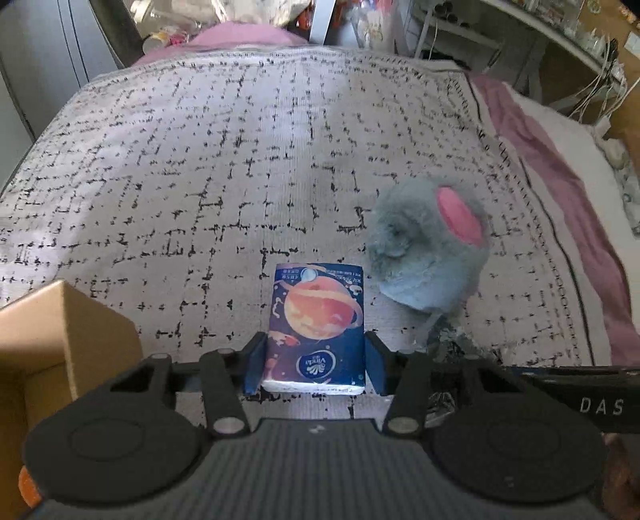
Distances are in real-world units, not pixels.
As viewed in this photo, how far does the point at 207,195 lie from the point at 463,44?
3.514 ft

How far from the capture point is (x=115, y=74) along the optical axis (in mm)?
387

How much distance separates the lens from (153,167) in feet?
0.899

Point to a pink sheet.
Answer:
(560,188)

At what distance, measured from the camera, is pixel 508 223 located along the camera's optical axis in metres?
0.264

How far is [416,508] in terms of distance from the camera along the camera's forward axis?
0.121ft

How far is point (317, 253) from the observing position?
8.95 inches

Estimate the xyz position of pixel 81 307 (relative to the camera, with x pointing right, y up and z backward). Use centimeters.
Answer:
(-11.9, -2.0, -11.6)

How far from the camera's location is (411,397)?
7.1cm

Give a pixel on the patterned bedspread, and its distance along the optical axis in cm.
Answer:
(224, 168), 27.1 cm

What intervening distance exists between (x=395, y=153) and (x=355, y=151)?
4.4cm

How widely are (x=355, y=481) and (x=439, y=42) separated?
1203mm

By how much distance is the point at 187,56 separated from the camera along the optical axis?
15.66 inches

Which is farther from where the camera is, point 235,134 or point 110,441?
point 235,134

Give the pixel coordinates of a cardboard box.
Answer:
(44,340)

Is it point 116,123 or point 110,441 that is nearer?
point 110,441

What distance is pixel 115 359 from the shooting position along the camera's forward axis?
13.0 centimetres

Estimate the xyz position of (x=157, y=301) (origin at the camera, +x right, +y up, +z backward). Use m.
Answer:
(-0.121, -0.026, -0.204)

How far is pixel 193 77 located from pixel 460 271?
44.8cm

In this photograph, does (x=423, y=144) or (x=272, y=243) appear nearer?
(x=272, y=243)
